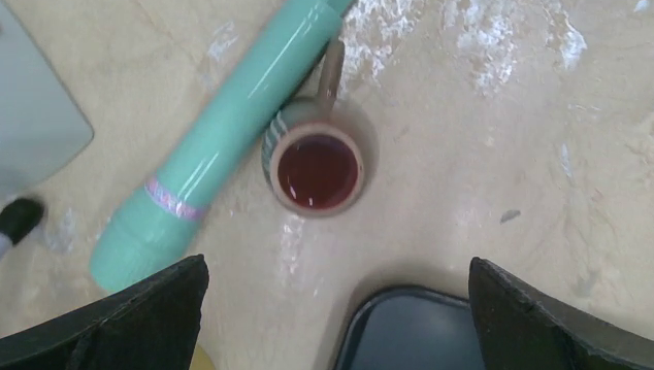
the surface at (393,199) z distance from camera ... 28.4 centimetres
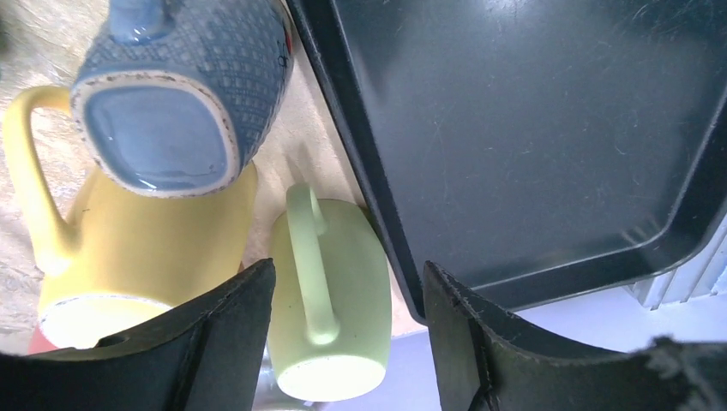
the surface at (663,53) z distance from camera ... 19.8 centimetres
